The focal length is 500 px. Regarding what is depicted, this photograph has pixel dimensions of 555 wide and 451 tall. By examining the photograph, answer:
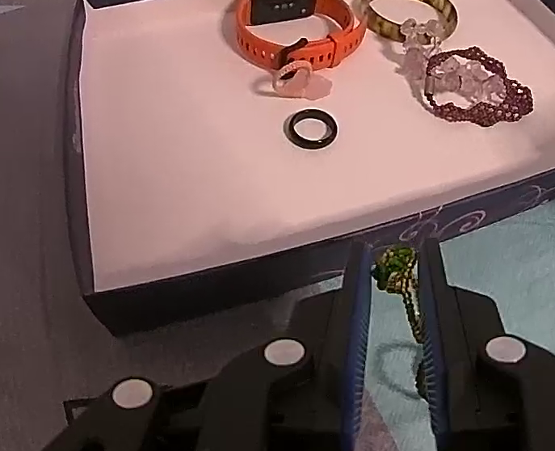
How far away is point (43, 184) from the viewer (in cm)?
20.5

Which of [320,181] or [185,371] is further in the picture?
[320,181]

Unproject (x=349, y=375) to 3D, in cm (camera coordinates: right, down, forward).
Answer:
(1.1, 2.6, 8.1)

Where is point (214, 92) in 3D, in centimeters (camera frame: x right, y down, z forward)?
(-3.2, -6.4, 23.8)

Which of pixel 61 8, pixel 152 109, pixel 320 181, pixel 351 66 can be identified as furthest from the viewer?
pixel 61 8

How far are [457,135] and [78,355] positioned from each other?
0.194 meters

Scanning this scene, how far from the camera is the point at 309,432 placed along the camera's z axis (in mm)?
72

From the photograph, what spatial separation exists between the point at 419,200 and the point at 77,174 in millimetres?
141

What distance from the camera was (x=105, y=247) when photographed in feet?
0.622

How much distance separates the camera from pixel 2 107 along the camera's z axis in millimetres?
230

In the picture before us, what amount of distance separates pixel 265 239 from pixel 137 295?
0.200ft

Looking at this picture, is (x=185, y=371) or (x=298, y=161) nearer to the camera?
(x=185, y=371)

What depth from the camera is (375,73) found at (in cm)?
25.0

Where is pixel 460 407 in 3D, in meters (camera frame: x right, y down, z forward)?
(0.027, 0.030, 0.071)

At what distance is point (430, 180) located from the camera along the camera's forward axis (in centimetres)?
21.2

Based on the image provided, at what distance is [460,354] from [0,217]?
0.192 m

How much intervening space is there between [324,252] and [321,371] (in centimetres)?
8.4

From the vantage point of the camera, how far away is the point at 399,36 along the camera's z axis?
0.868 ft

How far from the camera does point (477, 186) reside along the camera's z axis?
21.1cm

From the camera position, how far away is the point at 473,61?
23.8 cm

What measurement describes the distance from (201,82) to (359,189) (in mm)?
99

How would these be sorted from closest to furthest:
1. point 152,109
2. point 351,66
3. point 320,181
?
1. point 320,181
2. point 152,109
3. point 351,66

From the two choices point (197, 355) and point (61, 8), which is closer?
point (197, 355)
